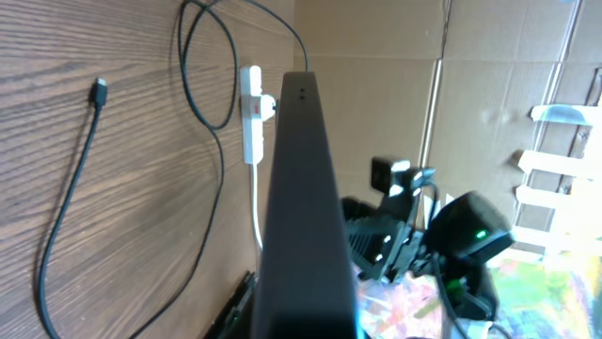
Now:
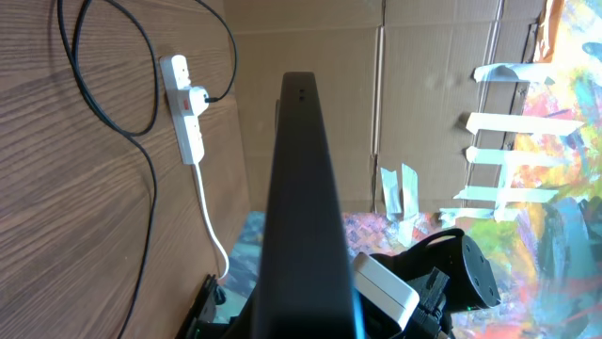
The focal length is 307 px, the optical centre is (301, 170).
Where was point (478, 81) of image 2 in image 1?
[535, 120]
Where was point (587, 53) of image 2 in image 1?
out of view
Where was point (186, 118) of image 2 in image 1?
[254, 121]
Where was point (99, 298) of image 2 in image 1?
[167, 262]
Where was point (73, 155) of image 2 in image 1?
[170, 135]
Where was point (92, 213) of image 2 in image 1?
[174, 186]
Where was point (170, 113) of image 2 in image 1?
[241, 115]
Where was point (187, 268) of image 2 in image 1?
[233, 259]
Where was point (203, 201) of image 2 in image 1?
[255, 200]
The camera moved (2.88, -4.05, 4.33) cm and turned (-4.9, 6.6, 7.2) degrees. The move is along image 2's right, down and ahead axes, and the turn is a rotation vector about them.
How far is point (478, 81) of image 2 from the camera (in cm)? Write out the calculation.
Match in image 1: (535, 120)
Lens distortion: small
Corrected for the turn = (535, 120) rotated by (4.9, -6.6, -7.2) degrees = (479, 72)
Parallax in y = 72 − 81 = -9 px, too small to triangulate
Depth ≈ 87.5 cm
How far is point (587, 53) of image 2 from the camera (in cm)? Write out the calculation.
Match in image 1: out of view, so can't triangulate
Depth ≈ 83.6 cm
